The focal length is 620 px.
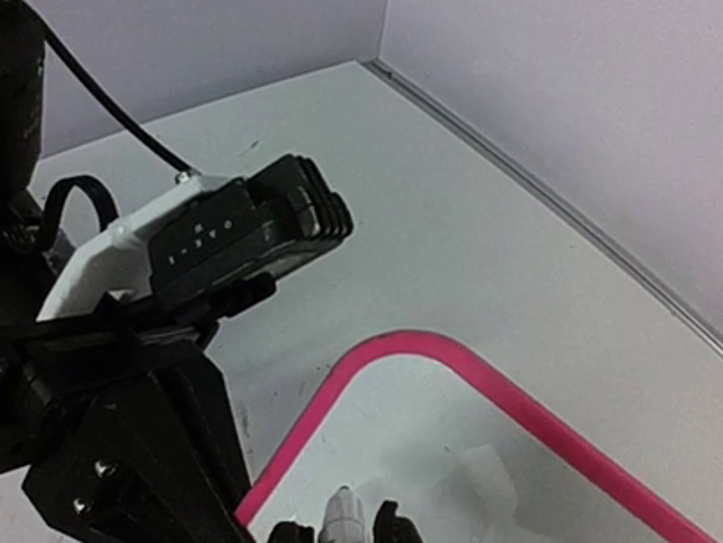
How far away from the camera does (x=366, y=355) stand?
0.148 meters

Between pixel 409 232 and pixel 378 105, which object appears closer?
pixel 409 232

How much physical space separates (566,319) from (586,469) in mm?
390

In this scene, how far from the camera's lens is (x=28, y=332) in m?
0.153

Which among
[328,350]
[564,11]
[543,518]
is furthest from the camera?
[564,11]

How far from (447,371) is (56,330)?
0.108m

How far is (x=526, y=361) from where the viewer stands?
1.513 ft

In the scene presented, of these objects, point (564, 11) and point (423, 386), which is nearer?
point (423, 386)

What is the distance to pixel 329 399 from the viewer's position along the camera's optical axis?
0.153 meters

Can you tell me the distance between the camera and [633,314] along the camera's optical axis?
0.509 meters

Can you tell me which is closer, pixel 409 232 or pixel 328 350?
pixel 328 350

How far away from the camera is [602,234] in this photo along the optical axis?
0.593 m

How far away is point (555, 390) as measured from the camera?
0.447 metres

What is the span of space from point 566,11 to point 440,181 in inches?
8.18

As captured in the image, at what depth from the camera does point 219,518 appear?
0.537ft

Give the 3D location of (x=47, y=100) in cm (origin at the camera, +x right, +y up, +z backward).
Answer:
(-30.2, 16.2, -53.2)

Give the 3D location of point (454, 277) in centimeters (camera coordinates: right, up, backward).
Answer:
(7.7, -0.5, -51.1)

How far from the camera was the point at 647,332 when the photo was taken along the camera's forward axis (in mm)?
497

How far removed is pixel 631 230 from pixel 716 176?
4.49 inches

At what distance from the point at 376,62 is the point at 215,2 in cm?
26.9

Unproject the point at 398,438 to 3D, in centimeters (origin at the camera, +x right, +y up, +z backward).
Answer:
(0.9, -4.0, -14.4)

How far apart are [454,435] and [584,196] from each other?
526 millimetres

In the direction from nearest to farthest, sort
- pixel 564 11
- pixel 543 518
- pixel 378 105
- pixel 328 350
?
pixel 543 518
pixel 328 350
pixel 564 11
pixel 378 105
